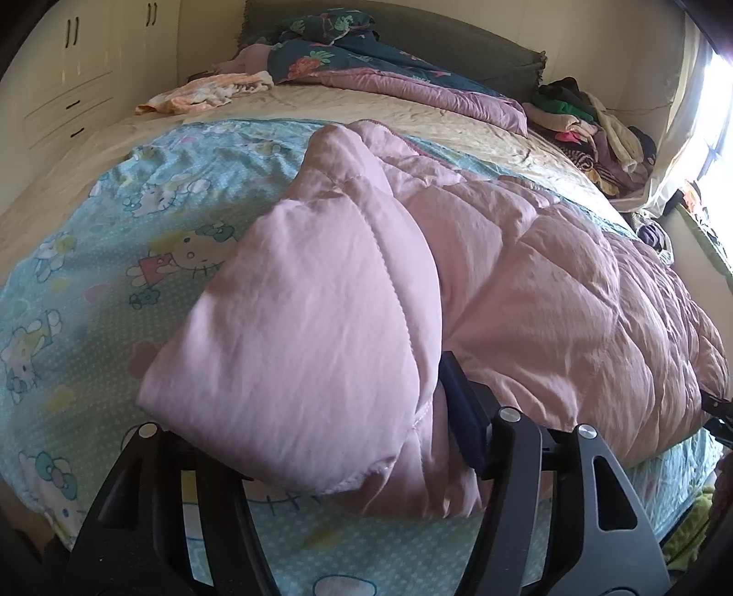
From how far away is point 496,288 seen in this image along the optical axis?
4.82 inches

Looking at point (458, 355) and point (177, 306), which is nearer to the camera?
point (458, 355)

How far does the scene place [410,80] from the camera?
939 millimetres

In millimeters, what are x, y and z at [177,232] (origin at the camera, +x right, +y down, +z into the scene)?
(-190, -59, 233)

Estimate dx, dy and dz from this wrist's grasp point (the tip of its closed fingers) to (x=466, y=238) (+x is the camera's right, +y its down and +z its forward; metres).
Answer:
(0.052, -0.062, 0.007)

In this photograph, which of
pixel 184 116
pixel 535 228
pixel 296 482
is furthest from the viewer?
pixel 184 116

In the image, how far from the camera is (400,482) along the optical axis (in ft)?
0.232

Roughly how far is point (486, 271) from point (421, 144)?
1.451 feet

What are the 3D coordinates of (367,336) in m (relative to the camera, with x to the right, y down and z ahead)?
(0.000, 0.012, 0.074)

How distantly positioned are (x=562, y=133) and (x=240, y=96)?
169.4 centimetres

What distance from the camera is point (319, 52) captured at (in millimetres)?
892

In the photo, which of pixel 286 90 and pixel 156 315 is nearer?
pixel 156 315

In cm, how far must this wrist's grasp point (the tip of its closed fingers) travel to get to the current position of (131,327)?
17.3

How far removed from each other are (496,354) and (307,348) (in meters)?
0.081

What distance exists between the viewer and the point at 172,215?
0.830ft

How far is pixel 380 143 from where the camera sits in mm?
227

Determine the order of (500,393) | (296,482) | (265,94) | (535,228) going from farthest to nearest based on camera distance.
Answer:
(265,94) → (535,228) → (500,393) → (296,482)

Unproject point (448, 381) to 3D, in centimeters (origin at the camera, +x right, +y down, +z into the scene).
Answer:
(2.9, 3.1, 9.2)

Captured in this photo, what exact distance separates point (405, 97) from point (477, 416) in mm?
1244

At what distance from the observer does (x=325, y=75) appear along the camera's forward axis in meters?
0.913

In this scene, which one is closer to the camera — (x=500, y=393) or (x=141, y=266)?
(x=500, y=393)

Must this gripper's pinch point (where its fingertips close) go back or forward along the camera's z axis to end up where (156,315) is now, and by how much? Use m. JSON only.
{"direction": "forward", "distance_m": 0.035}

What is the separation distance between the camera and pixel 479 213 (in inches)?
5.94

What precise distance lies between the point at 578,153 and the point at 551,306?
179.2 centimetres

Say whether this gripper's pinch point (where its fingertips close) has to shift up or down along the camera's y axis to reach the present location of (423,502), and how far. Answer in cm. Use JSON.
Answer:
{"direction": "down", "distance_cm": 3.4}

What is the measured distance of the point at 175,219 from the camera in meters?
0.247

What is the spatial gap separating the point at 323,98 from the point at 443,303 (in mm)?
929
